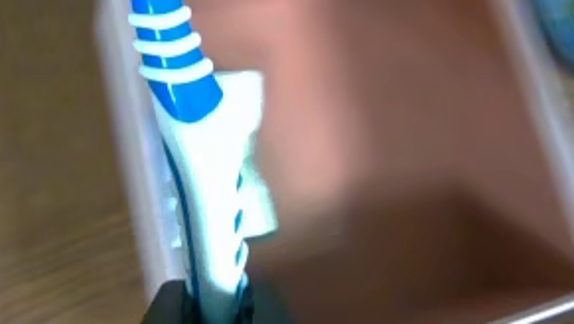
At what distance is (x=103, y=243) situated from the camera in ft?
1.057

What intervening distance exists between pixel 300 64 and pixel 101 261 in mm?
157

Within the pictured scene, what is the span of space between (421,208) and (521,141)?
74 millimetres

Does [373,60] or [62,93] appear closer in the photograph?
[62,93]

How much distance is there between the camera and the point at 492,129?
35.1cm

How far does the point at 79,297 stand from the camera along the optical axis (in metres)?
0.314

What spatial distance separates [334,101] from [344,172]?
0.042 meters

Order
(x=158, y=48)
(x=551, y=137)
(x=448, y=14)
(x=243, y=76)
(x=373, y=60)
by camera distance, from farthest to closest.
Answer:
(x=373, y=60)
(x=448, y=14)
(x=243, y=76)
(x=551, y=137)
(x=158, y=48)

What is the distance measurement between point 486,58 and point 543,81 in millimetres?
35

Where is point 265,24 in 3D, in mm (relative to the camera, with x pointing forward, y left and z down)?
(370, 13, -81)

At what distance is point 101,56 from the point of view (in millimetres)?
338

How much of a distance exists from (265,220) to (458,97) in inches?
5.40

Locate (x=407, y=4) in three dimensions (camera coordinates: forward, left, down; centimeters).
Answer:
(39.1, -7.3, -9.6)

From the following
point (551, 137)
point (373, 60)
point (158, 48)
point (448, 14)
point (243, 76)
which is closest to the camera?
point (158, 48)

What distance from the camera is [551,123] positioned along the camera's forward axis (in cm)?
31.5

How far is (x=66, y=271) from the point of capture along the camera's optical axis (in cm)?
31.4

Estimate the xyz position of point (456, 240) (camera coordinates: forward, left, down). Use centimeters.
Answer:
(38.6, -9.6, 4.3)

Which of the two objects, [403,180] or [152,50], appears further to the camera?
[403,180]

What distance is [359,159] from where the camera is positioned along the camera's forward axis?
1.235 feet

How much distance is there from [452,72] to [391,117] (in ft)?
0.143

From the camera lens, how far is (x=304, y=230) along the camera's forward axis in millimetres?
358

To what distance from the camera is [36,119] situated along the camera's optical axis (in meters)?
0.321
